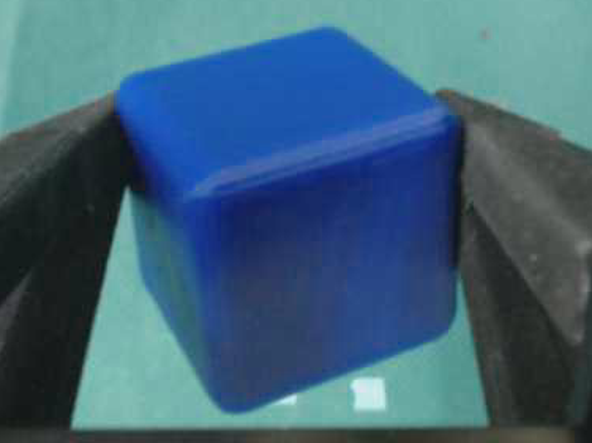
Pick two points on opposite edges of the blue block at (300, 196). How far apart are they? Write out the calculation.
Actual size: about 5.0 cm
Edges: (263, 43), (343, 374)
Apparent size = sqrt((343 - 263)^2 + (374 - 43)^2) = 341 px
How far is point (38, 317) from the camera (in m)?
0.124
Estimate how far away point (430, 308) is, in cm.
14.6
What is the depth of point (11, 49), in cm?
26.3
